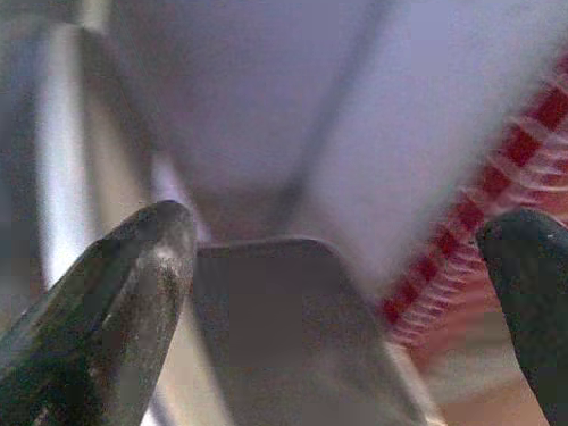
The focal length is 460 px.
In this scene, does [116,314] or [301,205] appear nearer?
[116,314]

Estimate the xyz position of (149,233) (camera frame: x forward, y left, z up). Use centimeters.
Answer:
(8.2, 2.4, -0.4)

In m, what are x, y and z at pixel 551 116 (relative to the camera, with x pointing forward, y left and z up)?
(0.484, -0.293, 0.106)

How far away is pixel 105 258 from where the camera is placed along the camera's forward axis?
0.238 ft

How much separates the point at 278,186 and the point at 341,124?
16.8cm

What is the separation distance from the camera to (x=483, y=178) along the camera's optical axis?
1.863 feet

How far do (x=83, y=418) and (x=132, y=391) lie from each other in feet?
0.038

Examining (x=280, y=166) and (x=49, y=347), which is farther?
(x=280, y=166)

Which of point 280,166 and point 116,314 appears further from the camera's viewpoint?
point 280,166

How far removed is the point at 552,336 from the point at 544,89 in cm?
51.6

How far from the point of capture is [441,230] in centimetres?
63.0

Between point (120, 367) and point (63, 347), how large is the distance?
1.2cm

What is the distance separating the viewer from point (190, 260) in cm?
10.1

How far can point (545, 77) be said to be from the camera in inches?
19.61

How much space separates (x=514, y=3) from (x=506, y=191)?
0.764 feet

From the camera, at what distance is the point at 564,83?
47.4 cm

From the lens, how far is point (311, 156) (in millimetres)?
865

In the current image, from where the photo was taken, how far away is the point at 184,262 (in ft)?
0.312

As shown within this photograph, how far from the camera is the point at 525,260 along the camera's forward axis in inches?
3.38

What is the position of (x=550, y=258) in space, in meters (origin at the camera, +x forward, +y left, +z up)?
(0.080, -0.048, -0.008)
